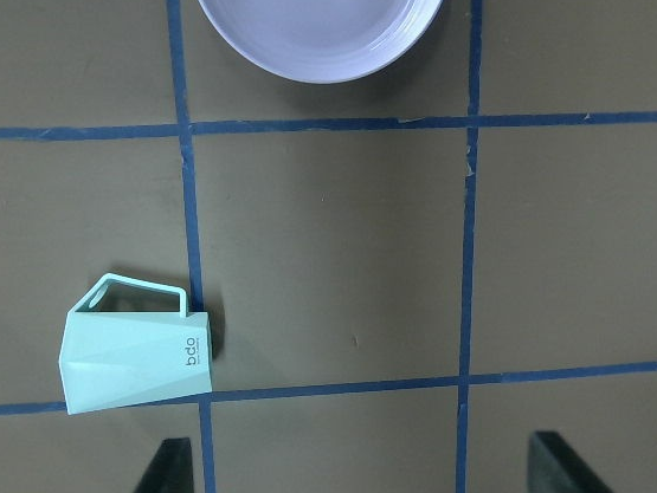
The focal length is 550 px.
<question>How far does the camera sit from the spot at column 388, row 229? Roughly is fine.</question>
<answer>48 cm</answer>
<question>Measure how far the spot at column 613, row 386 and the spot at column 182, row 67 are from each other. Roughly is fine.</question>
<answer>49 cm</answer>
<question>Where along the depth axis is the spot at column 327, row 128, counting from the camera? Roughly is fine.</question>
<answer>46 cm</answer>
<question>Of the spot at column 274, row 425 and the spot at column 182, row 67, which sits deeper in the scene?</question>
<answer>the spot at column 274, row 425</answer>
